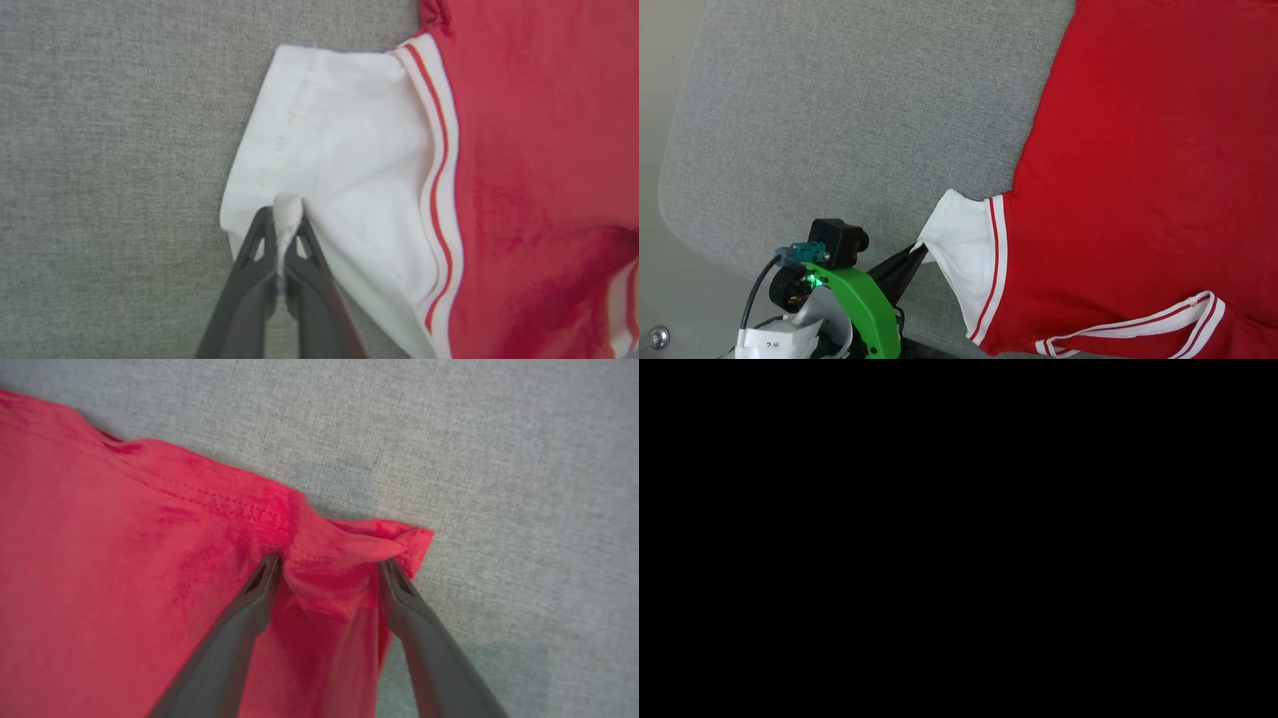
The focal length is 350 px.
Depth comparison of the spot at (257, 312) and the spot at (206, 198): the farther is the spot at (206, 198).
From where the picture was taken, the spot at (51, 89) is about 0.10 metres away.
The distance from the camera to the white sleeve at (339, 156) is 0.13 metres.
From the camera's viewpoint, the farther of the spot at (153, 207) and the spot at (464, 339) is the spot at (464, 339).
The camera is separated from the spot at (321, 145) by 0.13 metres.
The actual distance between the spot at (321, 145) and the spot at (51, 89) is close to 0.09 metres.
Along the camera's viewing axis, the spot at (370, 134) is 0.14 metres out.
